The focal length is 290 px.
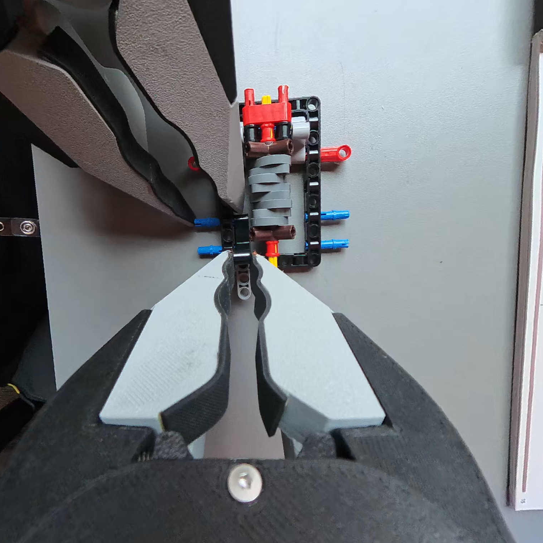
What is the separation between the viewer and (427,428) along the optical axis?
2.55 inches

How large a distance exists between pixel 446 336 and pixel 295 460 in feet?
0.541

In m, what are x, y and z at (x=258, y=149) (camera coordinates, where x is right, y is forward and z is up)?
(-0.008, 0.141, 0.058)

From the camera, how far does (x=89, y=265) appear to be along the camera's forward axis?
171 millimetres

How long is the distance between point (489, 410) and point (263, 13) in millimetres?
264

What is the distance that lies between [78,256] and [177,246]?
0.211 feet

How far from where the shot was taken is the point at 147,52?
0.089 m

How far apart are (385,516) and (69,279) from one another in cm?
19.7

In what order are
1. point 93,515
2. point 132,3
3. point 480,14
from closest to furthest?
1. point 93,515
2. point 132,3
3. point 480,14

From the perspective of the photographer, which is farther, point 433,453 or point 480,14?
point 480,14

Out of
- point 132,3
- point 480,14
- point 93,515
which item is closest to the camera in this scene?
point 93,515

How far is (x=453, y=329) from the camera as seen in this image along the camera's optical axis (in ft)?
0.602

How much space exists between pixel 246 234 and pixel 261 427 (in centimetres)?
12.7

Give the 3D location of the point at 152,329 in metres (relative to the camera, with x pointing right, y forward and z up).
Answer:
(-0.037, 0.084, -0.018)

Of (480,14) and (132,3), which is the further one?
(480,14)

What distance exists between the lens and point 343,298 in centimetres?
17.9

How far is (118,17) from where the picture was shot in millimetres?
81

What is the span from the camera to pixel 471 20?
0.541 ft

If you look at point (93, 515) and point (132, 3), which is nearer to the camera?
point (93, 515)

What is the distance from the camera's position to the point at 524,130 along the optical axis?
6.82 inches

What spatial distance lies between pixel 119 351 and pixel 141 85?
0.087 metres

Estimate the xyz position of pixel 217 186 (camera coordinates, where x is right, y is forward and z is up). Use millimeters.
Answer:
(-27, 134, 39)

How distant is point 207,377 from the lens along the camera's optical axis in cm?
7.0
